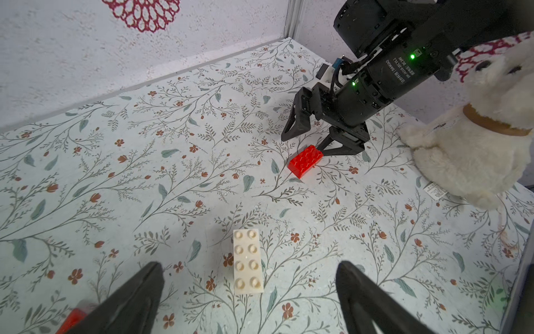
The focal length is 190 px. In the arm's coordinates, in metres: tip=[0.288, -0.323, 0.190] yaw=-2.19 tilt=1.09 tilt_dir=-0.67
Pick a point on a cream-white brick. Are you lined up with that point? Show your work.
Cream-white brick: at (248, 262)
Spot straight below the gripper: (244, 291)
Error right in the image ≈ 0.004 m
Error up in the image ≈ 0.026 m
Image right, in the arm's axes = (cos(yaw), sin(yaw)) = (cos(-2.19), sin(-2.19)) = (-0.580, -0.814)
Image up, in the arm's axes = (-sin(yaw), cos(yaw)) = (0.814, -0.580)
Move = error right × image right + error up × image up = 0.004 × (-0.580, -0.814) + 0.026 × (0.814, -0.580) = (0.019, -0.018) m
Goal = tip + move = (0.288, -0.323) + (0.019, -0.018) = (0.307, -0.341) m
Length of the move = √(0.019² + (-0.018)²) = 0.026 m
Lined up (within 0.02 m)? 0.026 ≥ 0.02, so no
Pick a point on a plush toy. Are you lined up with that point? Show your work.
Plush toy: at (467, 156)
Spot straight below the gripper: (244, 291)
Error right in the image ≈ 0.381 m
Error up in the image ≈ 0.183 m
Image right, in the arm's axes = (cos(yaw), sin(yaw)) = (cos(-2.19), sin(-2.19)) = (-0.580, -0.814)
Image up, in the arm's axes = (-sin(yaw), cos(yaw)) = (0.814, -0.580)
Move = error right × image right + error up × image up = 0.381 × (-0.580, -0.814) + 0.183 × (0.814, -0.580) = (-0.072, -0.416) m
Goal = tip + move = (0.288, -0.323) + (-0.072, -0.416) = (0.216, -0.739) m
Length of the move = √((-0.072)² + (-0.416)²) = 0.422 m
Lined up (within 0.02 m)? 0.422 ≥ 0.02, so no
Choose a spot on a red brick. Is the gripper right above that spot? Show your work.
Red brick: at (305, 161)
Spot straight below the gripper: (244, 291)
Error right in the image ≈ 0.109 m
Error up in the image ≈ 0.192 m
Image right, in the arm's axes = (cos(yaw), sin(yaw)) = (cos(-2.19), sin(-2.19)) = (-0.580, -0.814)
Image up, in the arm's axes = (-sin(yaw), cos(yaw)) = (0.814, -0.580)
Move = error right × image right + error up × image up = 0.109 × (-0.580, -0.814) + 0.192 × (0.814, -0.580) = (0.093, -0.200) m
Goal = tip + move = (0.288, -0.323) + (0.093, -0.200) = (0.381, -0.523) m
Length of the move = √(0.093² + (-0.200)²) = 0.221 m
Lined up (within 0.02 m)? 0.221 ≥ 0.02, so no
